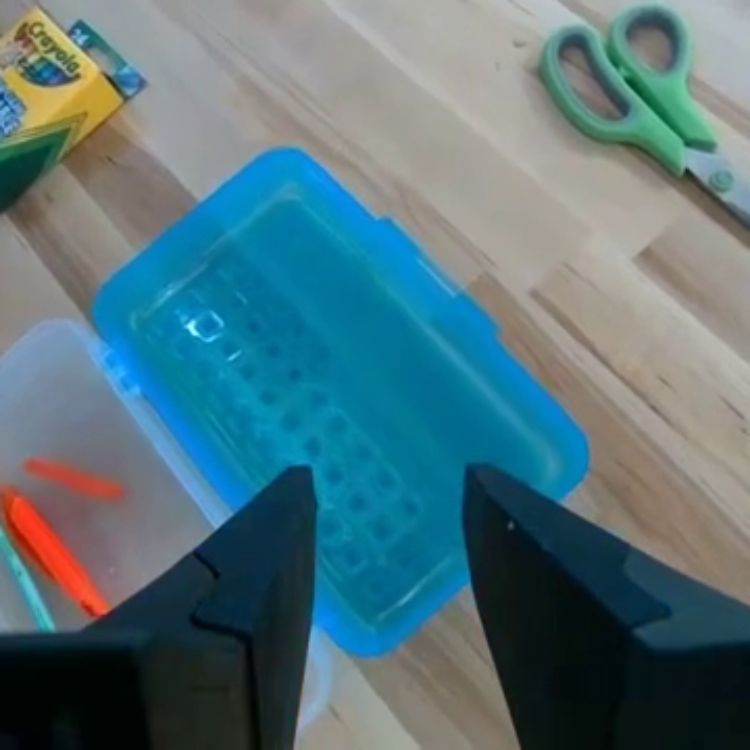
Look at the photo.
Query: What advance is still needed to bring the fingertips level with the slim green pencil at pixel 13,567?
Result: 18.3 cm
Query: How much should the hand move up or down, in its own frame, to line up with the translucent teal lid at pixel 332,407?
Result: down: 7.5 cm
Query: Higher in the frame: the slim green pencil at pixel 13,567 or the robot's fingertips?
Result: the robot's fingertips
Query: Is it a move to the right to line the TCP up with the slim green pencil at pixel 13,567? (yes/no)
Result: no
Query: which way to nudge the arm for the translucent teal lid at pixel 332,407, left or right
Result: left
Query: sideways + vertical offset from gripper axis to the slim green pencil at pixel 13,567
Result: left: 17.1 cm / down: 15.1 cm
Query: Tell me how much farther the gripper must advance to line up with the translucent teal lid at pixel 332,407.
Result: 20.9 cm
